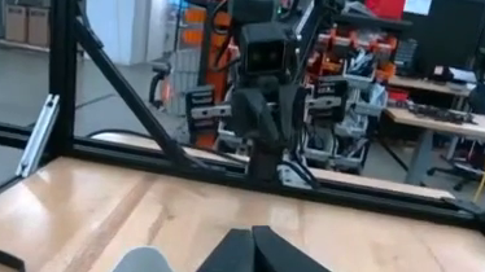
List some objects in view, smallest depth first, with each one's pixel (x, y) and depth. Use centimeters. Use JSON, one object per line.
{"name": "wooden workbench", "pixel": [458, 91], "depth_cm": 329.6}
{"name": "cardboard box", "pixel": [16, 16], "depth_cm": 491.7}

